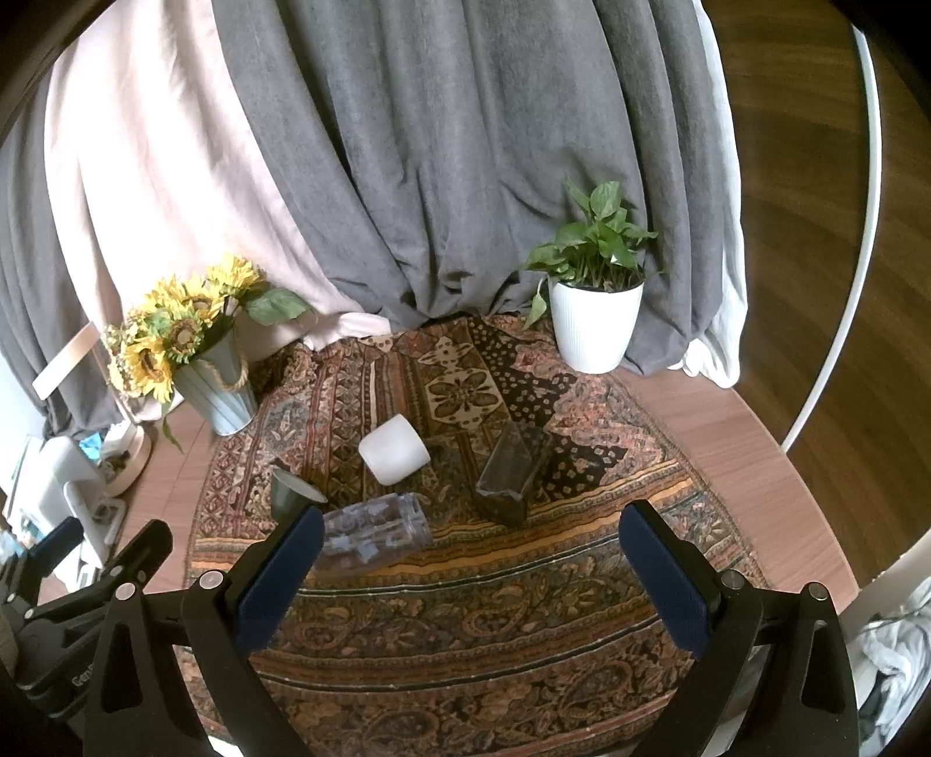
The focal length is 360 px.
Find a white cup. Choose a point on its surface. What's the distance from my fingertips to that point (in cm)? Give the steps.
Where the fingertips would meet: at (473, 498), depth ≈ 12.9 cm
White cup: at (393, 450), depth ≈ 38.8 cm
Ahead = object depth − fingertip depth = 38.8 − 12.9 = 25.9 cm
Right of the fingertips ≈ -8.6 cm
Down from the fingertips ≈ 2.0 cm
Total distance = √(ahead² + right² + down²) = √(25.9² + (-8.6)² + 2.0²) = 27.4 cm
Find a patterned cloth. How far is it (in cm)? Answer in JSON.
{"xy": [502, 640], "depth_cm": 26.8}
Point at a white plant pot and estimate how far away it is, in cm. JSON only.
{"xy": [593, 324], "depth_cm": 46.3}
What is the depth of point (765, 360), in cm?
39.8
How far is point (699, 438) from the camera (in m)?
0.41
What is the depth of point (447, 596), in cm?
30.7
